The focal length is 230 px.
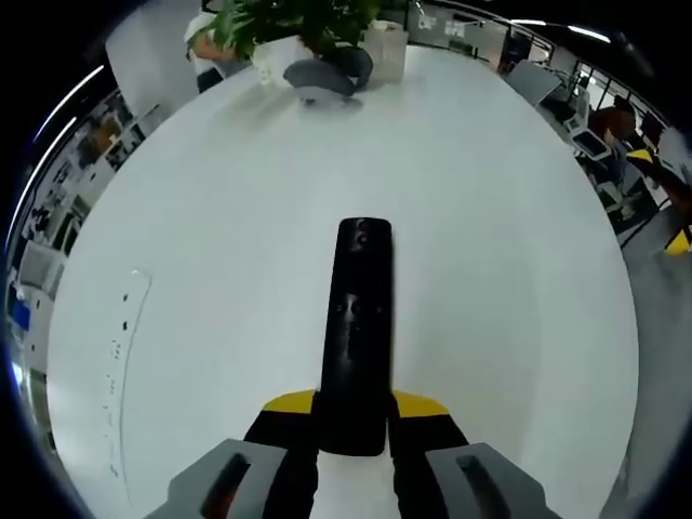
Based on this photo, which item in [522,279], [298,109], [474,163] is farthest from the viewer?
[298,109]

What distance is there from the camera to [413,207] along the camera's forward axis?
188mm

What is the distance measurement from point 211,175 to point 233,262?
6.02 inches

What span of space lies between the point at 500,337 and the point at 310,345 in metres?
0.14

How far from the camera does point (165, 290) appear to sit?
16.5 cm

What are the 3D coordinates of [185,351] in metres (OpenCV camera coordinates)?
(-0.142, 0.061, 0.142)

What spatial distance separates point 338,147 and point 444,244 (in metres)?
0.16

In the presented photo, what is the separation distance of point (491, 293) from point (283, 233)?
6.83 inches

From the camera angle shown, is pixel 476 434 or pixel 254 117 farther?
pixel 254 117

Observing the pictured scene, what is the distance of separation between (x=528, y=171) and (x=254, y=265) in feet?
1.11

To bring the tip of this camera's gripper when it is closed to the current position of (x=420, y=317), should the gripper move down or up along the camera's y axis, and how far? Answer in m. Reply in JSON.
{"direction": "up", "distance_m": 0.024}

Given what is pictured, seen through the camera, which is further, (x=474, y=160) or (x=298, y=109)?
(x=298, y=109)

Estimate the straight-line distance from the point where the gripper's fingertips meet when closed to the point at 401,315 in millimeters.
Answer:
49

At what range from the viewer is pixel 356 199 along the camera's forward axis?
7.60 inches

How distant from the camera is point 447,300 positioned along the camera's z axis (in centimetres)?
15.4

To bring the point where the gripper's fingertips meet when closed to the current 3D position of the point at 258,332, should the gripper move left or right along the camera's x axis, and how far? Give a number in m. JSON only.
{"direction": "left", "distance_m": 0.067}

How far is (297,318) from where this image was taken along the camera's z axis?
0.15m

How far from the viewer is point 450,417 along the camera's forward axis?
75 mm

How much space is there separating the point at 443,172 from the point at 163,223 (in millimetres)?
332

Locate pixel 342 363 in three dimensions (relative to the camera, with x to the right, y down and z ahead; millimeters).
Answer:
(-8, 44, 112)

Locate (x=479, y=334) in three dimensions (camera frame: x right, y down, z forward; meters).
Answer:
(0.086, 0.040, 0.142)

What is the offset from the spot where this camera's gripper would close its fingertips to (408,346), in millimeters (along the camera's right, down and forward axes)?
(36, -6, 18)

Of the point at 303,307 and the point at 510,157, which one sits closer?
the point at 303,307

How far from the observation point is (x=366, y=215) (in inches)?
7.30

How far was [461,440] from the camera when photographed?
0.06 meters

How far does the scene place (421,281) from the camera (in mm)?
160

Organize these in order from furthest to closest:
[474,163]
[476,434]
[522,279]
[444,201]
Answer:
[474,163] → [444,201] → [522,279] → [476,434]
